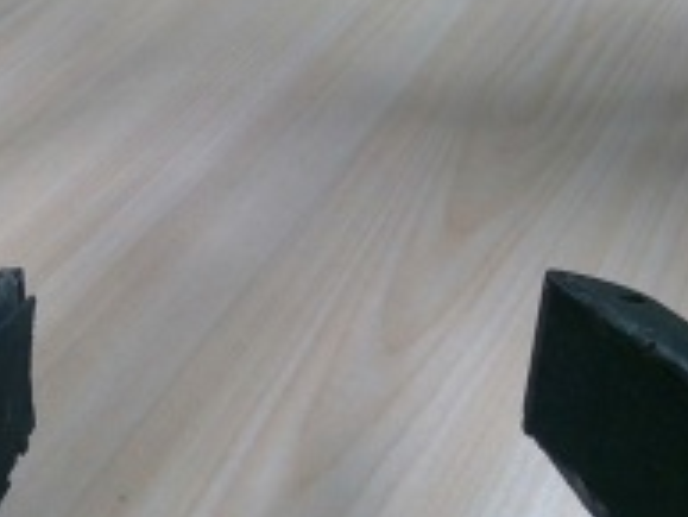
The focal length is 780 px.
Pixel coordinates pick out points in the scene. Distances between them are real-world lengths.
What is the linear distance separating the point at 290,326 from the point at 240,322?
0.040 feet

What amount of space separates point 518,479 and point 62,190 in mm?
134

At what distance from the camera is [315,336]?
0.188 metres

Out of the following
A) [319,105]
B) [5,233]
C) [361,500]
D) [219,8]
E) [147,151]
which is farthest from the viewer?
[219,8]

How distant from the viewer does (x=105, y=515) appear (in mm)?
153

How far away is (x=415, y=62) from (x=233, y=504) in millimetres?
157

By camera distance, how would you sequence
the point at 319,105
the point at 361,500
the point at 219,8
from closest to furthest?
the point at 361,500 → the point at 319,105 → the point at 219,8

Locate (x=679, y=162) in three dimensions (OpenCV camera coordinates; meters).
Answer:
(0.097, -0.028, 0.247)

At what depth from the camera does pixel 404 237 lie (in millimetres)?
212

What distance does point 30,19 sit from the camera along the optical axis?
0.242 m

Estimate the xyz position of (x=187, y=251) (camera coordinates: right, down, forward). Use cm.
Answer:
(-4.1, -0.2, 19.7)

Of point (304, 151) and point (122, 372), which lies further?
point (304, 151)

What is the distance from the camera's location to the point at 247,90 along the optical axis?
237 mm

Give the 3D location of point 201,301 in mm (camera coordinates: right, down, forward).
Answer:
(-36, 11, 189)

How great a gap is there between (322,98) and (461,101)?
4.3cm

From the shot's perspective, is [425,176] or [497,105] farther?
[497,105]

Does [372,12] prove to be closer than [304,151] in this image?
No

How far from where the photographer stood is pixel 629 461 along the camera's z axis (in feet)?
0.290

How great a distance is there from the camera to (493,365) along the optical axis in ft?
0.632

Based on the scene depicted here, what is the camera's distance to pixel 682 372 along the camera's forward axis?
0.081m

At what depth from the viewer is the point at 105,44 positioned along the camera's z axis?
0.240m

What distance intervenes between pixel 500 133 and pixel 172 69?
4.00 inches
